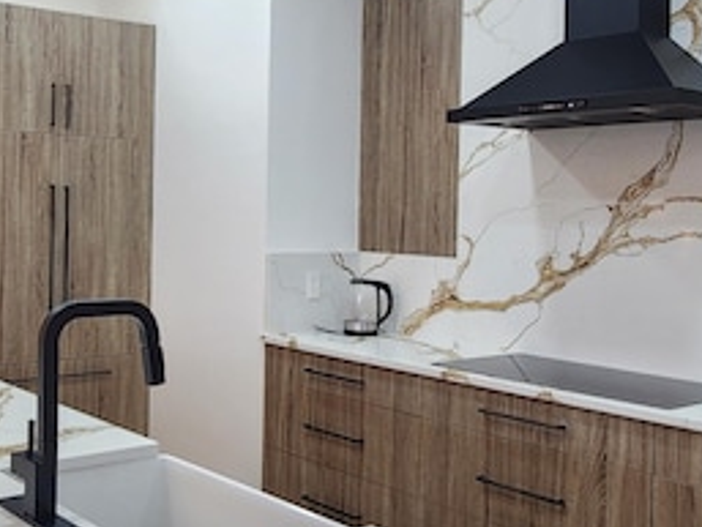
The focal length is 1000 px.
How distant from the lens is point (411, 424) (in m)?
3.37

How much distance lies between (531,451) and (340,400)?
850 mm

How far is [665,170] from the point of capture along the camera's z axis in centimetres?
324

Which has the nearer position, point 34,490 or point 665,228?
point 34,490

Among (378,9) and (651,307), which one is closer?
(651,307)

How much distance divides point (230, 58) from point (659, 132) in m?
1.76

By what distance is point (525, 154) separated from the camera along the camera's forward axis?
11.9 ft

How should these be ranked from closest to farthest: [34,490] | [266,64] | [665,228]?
[34,490], [665,228], [266,64]

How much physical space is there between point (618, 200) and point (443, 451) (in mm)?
1002

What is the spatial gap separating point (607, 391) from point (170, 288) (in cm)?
206

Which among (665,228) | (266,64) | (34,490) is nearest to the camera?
(34,490)

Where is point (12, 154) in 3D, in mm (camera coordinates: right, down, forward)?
(-1413, -455, 4023)

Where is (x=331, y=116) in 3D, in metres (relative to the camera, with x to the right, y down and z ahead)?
(-0.09, -0.62, 4.15)

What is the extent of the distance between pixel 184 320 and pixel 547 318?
162 centimetres

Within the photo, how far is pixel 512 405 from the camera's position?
120 inches

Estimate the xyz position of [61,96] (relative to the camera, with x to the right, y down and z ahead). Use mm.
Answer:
(-1249, -718, 4169)

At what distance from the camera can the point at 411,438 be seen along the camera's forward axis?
3.37 m

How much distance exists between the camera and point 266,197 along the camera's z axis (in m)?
3.95

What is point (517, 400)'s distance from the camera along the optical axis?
119 inches

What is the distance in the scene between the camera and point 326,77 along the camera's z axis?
4124mm

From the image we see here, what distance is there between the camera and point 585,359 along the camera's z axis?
3471mm

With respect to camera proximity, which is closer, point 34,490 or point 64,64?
point 34,490

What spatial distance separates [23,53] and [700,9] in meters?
2.60
